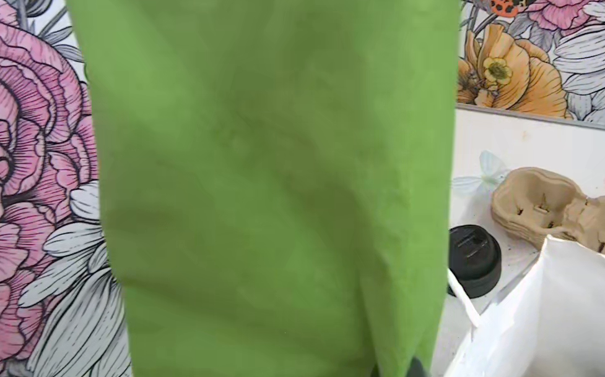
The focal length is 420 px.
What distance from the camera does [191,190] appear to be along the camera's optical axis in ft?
0.361

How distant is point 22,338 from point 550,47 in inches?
32.38

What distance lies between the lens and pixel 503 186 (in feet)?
1.725

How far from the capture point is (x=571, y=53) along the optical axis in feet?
2.110

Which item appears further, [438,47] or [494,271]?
[494,271]

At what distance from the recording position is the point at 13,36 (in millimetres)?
437

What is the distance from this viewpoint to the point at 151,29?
103mm

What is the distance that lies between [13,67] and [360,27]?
0.460 metres

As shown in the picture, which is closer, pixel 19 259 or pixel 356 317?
pixel 356 317

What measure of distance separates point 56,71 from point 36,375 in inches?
11.65

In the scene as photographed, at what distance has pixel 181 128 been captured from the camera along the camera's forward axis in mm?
107

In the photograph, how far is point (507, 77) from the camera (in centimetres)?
75.2

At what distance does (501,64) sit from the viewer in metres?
0.744

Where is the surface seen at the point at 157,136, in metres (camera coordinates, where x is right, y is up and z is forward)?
(-0.033, 0.012, 0.110)

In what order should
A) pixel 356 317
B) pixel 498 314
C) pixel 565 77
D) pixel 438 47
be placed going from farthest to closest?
pixel 565 77
pixel 498 314
pixel 356 317
pixel 438 47

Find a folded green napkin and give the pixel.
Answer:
[270,146]

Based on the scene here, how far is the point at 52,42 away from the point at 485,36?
0.658 m

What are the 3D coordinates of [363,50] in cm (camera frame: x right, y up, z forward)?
(1.1, 2.4, 7.4)
